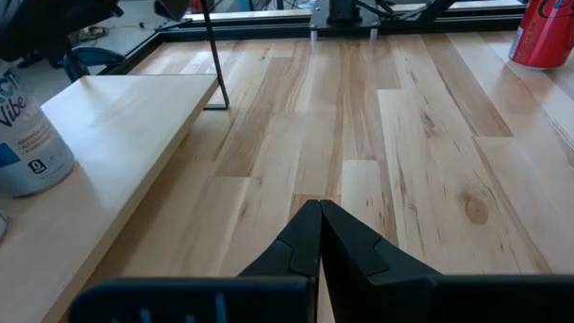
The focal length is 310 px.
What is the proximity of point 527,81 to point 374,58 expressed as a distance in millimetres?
206

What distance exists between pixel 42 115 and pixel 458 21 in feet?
1.99

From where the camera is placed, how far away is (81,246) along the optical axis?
20.2 centimetres

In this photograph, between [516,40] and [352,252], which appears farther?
[516,40]

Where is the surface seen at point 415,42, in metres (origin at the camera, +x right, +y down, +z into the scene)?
(0.218, -0.200, 0.509)

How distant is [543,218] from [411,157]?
114 mm

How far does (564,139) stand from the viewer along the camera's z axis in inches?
11.79

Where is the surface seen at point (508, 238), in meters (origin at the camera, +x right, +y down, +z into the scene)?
(0.166, 0.058, 0.224)

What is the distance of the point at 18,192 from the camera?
0.24 m

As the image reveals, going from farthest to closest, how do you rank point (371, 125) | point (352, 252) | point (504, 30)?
point (504, 30), point (371, 125), point (352, 252)

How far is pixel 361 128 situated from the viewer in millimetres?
343

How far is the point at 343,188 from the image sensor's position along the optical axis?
278mm

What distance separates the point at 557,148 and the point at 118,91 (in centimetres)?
48.0

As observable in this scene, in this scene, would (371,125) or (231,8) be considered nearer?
(371,125)

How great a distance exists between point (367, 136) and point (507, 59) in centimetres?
28.8

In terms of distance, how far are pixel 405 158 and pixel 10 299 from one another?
0.31m

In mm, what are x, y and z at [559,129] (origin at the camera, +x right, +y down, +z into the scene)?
(286, -33, 311)

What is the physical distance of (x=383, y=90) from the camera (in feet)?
1.32

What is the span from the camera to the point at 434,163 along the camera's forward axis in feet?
0.95

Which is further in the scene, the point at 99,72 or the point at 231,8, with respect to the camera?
the point at 231,8

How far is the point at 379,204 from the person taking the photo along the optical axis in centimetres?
26.0

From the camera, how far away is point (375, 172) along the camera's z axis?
29.0 centimetres

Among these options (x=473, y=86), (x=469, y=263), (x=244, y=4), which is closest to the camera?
(x=469, y=263)
